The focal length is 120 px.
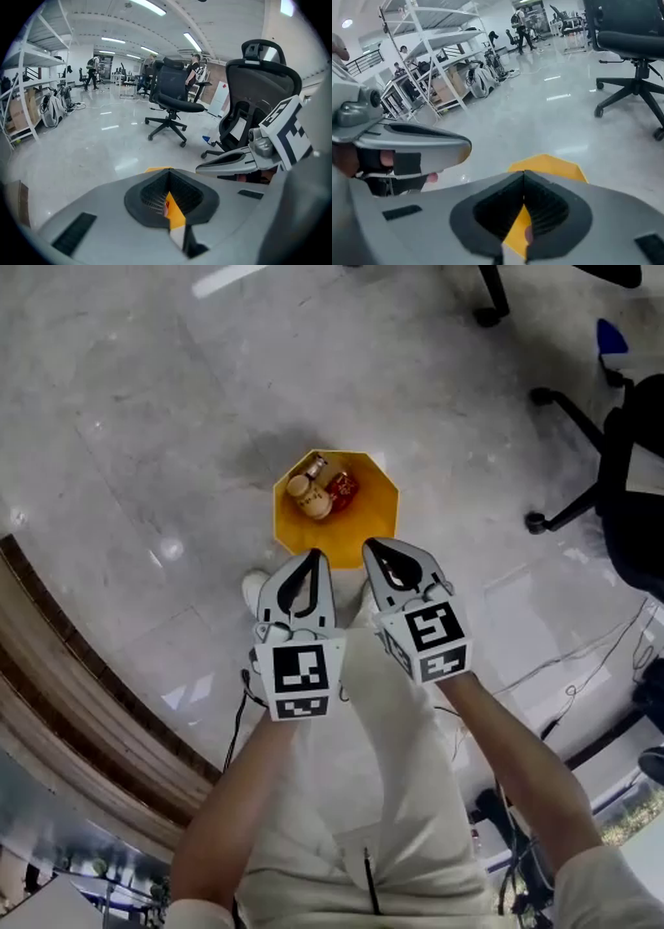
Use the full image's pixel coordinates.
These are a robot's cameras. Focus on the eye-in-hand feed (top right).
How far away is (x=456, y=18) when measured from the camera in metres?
1.710

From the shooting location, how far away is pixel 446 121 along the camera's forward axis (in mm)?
1597

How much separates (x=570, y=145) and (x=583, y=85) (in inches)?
26.79

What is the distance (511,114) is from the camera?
1.030m

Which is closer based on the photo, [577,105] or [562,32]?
[577,105]

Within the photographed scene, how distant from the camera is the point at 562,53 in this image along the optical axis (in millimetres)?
1790

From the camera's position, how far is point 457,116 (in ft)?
5.088

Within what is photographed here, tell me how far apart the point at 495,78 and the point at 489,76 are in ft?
0.660

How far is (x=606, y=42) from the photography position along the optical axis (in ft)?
0.840

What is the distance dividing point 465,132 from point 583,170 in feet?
3.382

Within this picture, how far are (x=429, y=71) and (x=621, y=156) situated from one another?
2.021 metres

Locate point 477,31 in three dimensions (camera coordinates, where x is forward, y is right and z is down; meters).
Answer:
(1.893, -0.520, -2.013)

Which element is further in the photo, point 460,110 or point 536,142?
point 460,110

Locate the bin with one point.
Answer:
(550, 169)

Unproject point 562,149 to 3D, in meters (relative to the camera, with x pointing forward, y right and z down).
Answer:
(0.570, 0.338, 0.099)

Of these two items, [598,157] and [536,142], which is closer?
[598,157]

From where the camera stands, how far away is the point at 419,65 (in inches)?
156.62

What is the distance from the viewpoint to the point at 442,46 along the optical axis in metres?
1.855
